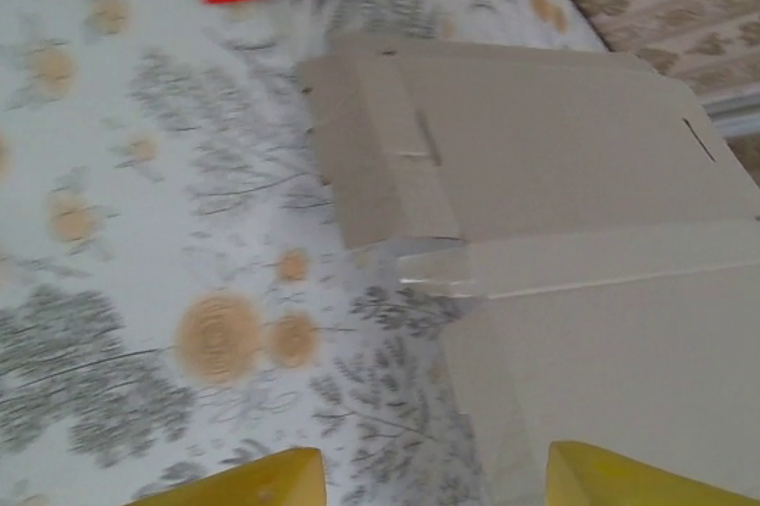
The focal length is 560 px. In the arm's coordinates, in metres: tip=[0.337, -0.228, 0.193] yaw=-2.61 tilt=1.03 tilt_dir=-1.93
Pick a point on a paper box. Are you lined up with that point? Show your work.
Paper box: pixel (638, 381)
Going straight down, the gripper lands at: (49, 401)
Error right in the image ≈ 0.184 m
Error up in the image ≈ 0.000 m
Image right, in the arm's axes = (cos(yaw), sin(yaw)) = (cos(-2.61), sin(-2.61)) = (-0.862, -0.507)
Image up, in the arm's axes = (-sin(yaw), cos(yaw)) = (0.507, -0.862)
Move = error right × image right + error up × image up = 0.184 × (-0.862, -0.507) + 0.000 × (0.507, -0.862) = (-0.159, -0.093) m
Target = tip + move = (0.337, -0.228) + (-0.159, -0.093) = (0.178, -0.321) m
Length of the move = √((-0.159)² + (-0.093)²) = 0.184 m
Lined up (within 0.02 m)? 0.184 ≥ 0.02, so no
